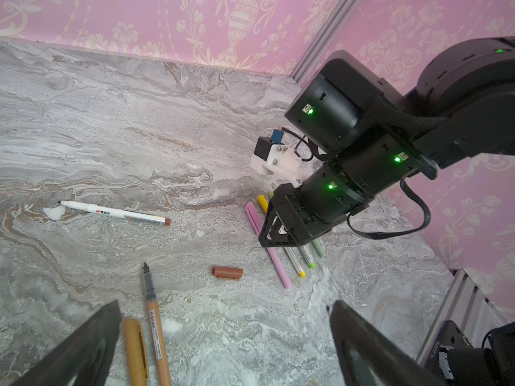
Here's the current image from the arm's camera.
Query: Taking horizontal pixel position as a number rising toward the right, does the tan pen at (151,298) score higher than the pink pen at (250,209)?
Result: no
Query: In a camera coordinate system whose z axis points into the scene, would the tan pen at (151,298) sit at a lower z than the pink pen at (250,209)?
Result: yes
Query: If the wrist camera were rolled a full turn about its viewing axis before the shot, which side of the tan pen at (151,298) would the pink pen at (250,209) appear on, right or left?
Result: right
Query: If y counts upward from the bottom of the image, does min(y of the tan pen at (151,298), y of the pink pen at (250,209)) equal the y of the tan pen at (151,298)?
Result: yes
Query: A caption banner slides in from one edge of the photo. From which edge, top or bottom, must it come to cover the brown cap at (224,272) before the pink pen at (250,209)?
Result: bottom
